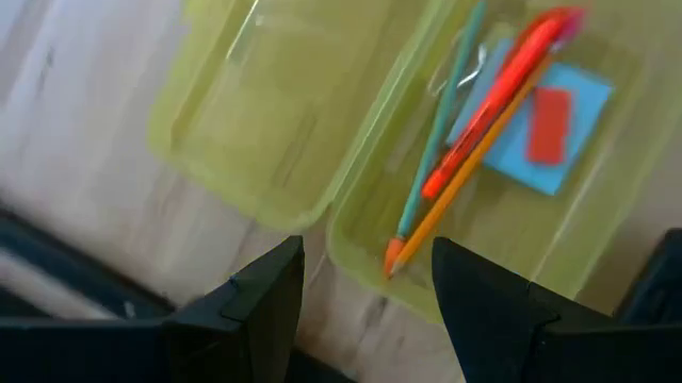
- Suppose the red eraser gets nudged to the left in the picture; would it end up more centred?
- Yes
- Which way should a virtual pan shift the view, left or right, so that the red eraser drifts toward the centre?
- Right
